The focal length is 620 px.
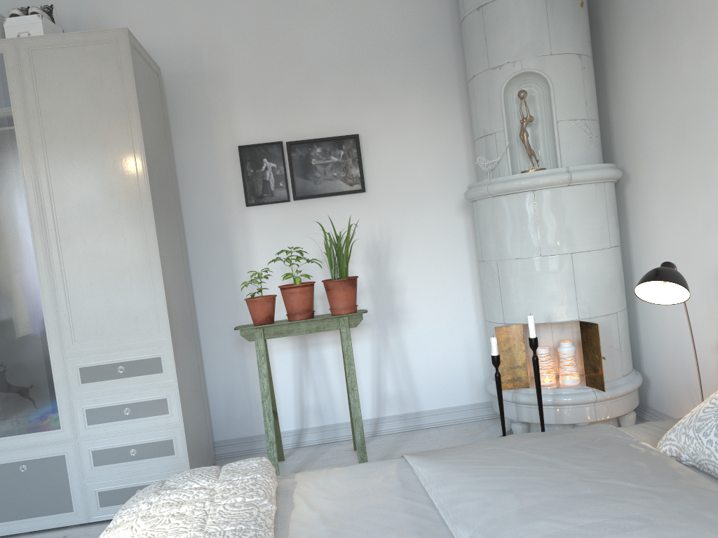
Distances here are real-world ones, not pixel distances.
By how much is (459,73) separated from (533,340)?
67.5 inches

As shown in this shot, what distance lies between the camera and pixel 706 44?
245 cm

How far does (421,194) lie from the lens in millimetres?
3608

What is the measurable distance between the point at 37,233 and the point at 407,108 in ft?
6.72

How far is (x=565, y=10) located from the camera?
2905 millimetres

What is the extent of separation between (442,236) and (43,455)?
7.62 ft

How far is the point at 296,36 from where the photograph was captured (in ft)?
11.5

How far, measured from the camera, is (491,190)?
2987 millimetres

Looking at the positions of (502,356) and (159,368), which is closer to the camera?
(159,368)

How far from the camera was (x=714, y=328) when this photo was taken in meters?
2.62

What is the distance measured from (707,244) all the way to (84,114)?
272cm

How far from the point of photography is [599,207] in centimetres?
292

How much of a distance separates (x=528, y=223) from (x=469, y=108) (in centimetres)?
101

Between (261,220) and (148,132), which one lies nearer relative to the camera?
(148,132)

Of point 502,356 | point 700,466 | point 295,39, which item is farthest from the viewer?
point 295,39

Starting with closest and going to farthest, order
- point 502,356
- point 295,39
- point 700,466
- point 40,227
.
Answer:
point 700,466 < point 40,227 < point 502,356 < point 295,39

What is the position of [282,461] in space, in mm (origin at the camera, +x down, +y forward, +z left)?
(976, 3352, 414)

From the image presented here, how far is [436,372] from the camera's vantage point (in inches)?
144

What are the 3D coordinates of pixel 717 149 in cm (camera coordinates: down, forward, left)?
(-52, 246, -142)

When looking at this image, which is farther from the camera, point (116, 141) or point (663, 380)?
point (663, 380)

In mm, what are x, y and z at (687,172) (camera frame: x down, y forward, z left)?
(-462, 2666, -1409)

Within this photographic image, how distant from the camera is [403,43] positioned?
3558 mm

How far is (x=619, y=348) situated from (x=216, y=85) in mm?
2544
